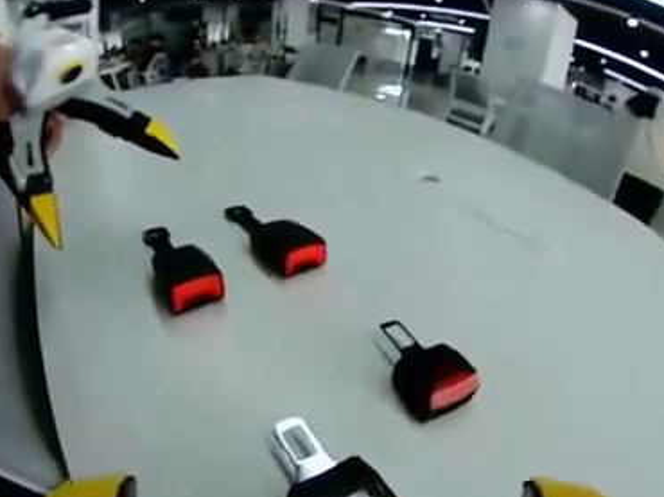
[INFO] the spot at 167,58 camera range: 192.3 in.
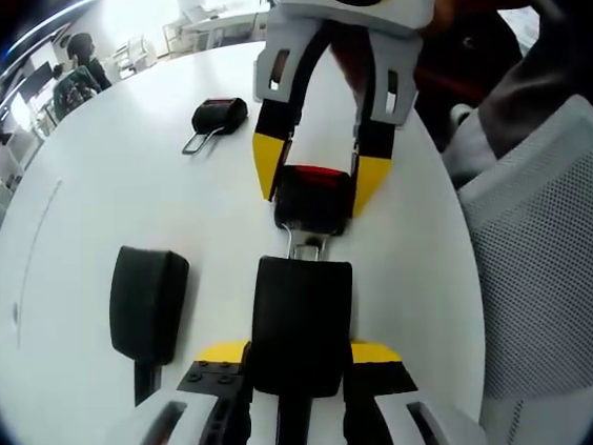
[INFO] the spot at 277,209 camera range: 5.7 in.
